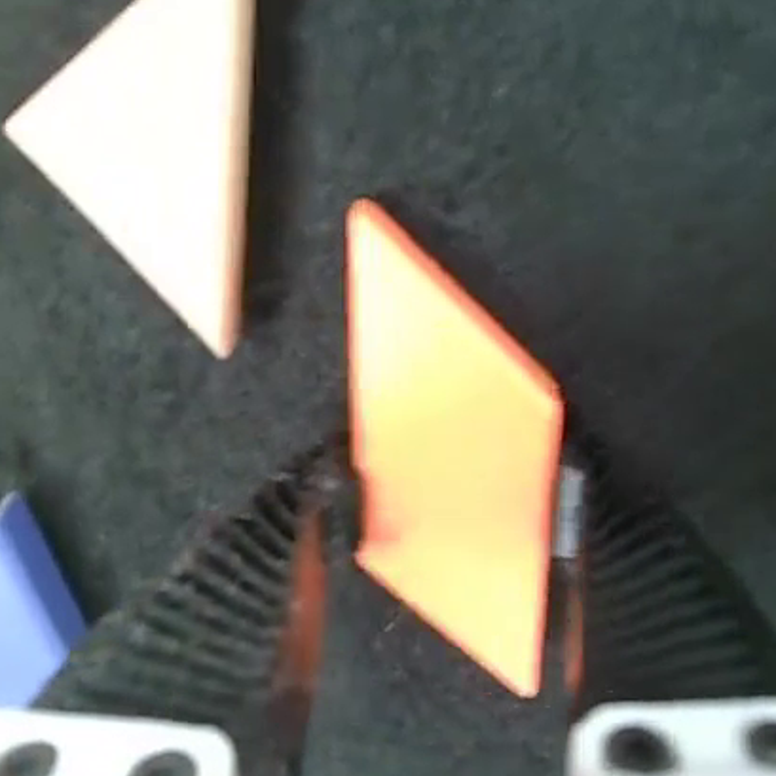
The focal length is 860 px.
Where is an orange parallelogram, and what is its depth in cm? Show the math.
Position in the image: (444, 380)
Edges: (350, 451), (562, 445)
Span in pixels = sqrt((562 - 350)^2 + (451 - 445)^2) = 212 px
Physical span: about 2.8 cm
Distance from the camera = focal length * physical span / span in pixels = 860 * 2.8 / 212 = 11.4 cm
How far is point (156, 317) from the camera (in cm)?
11.2
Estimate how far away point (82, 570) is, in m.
0.129
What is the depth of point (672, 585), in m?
0.097
